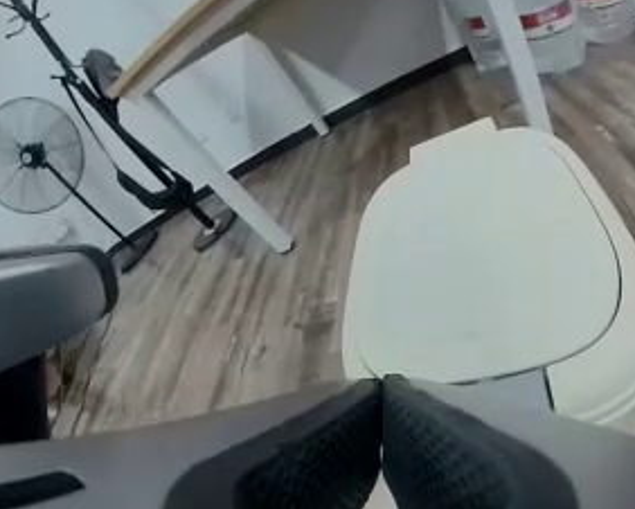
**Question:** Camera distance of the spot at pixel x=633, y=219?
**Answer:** roughly 0.57 m

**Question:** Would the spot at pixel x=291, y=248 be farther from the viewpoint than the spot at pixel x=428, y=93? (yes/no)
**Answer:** no

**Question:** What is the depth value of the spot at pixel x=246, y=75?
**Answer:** roughly 1.98 m

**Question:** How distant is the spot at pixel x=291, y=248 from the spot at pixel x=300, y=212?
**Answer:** roughly 0.24 m

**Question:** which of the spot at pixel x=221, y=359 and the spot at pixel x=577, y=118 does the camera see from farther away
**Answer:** the spot at pixel x=221, y=359

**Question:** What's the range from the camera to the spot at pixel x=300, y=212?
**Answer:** roughly 1.58 m

